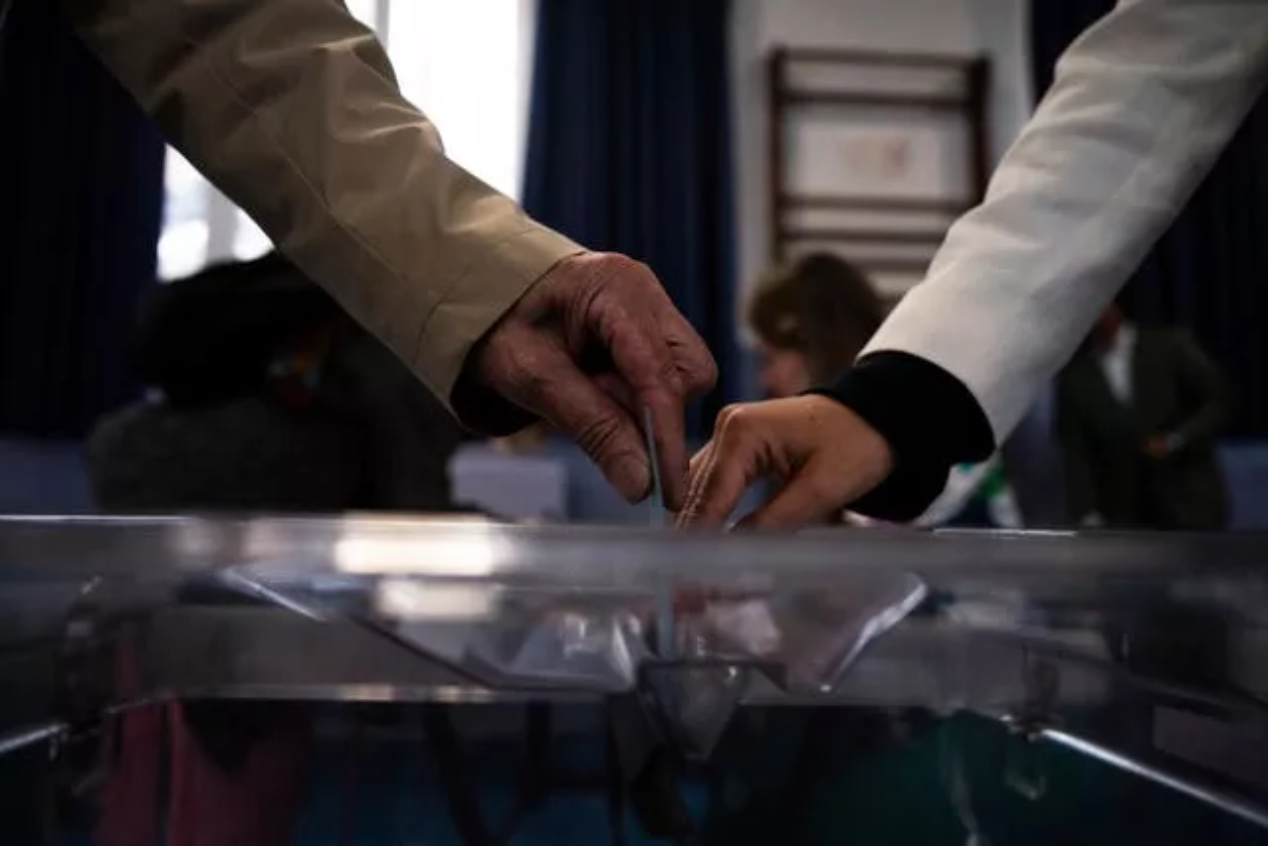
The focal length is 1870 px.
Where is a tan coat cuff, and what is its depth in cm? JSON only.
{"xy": [484, 302], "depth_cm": 116.3}
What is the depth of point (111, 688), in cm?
101.8
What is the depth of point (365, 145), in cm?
123.8
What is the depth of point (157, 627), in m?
1.021
